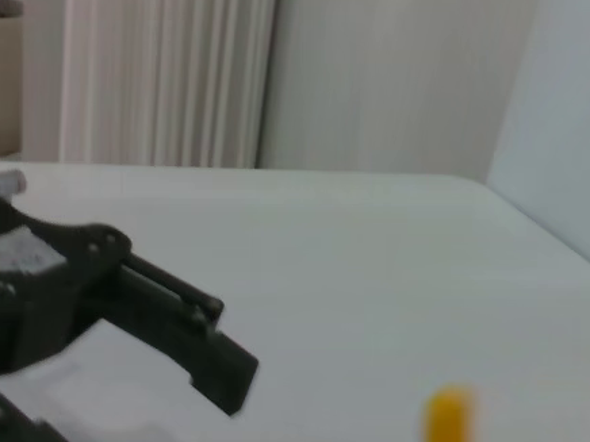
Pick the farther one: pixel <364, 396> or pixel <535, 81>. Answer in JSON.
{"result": "pixel <535, 81>"}

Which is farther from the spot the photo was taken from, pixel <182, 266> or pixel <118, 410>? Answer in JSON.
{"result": "pixel <182, 266>"}

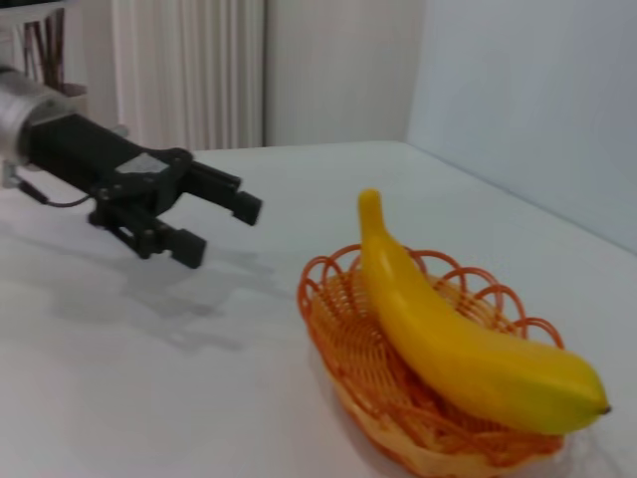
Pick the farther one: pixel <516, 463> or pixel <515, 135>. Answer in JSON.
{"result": "pixel <515, 135>"}

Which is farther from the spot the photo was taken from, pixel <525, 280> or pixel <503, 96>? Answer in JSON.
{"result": "pixel <503, 96>"}

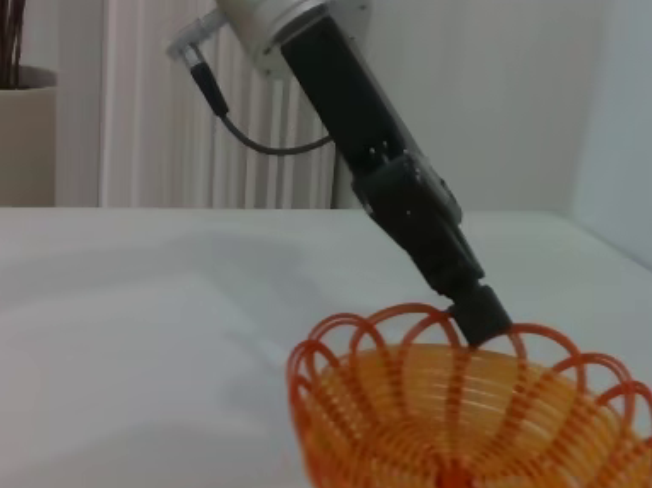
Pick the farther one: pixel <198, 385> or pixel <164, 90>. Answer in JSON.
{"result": "pixel <164, 90>"}

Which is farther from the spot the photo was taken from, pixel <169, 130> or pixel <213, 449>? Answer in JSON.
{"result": "pixel <169, 130>"}

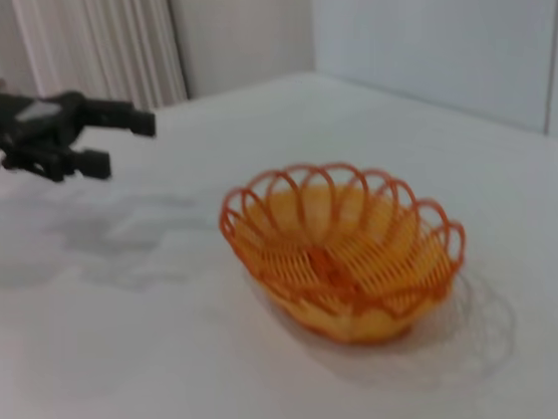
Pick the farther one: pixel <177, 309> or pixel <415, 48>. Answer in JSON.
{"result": "pixel <415, 48>"}

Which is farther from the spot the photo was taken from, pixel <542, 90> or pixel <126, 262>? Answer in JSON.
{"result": "pixel <542, 90>"}

